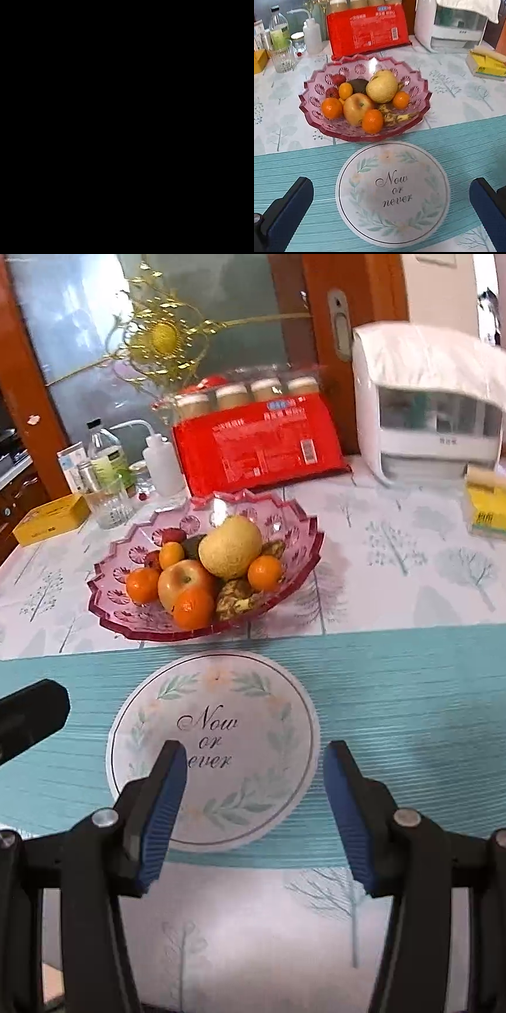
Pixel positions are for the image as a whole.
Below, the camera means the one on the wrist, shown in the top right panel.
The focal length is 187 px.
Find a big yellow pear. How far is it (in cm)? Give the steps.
Pixel: (382, 86)
Opposite edges: (372, 100), (393, 73)
Span in pixels = √((393 - 372)² + (100 - 73)²) = 34 px
Real span ≈ 7.1 cm
Distance = focal length · real span / span in pixels = 187 · 7.1 / 34 = 39.1 cm
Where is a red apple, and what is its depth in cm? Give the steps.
Pixel: (358, 108)
Opposite edges: (346, 120), (366, 95)
Span in pixels = √((366 - 346)² + (120 - 95)²) = 32 px
Real span ≈ 6.3 cm
Distance = focal length · real span / span in pixels = 187 · 6.3 / 32 = 36.8 cm
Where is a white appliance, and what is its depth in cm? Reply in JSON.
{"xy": [451, 17], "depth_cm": 53.8}
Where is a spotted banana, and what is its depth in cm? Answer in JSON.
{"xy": [396, 116], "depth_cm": 35.0}
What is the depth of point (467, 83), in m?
0.533
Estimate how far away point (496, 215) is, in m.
0.073
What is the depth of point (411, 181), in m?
0.327
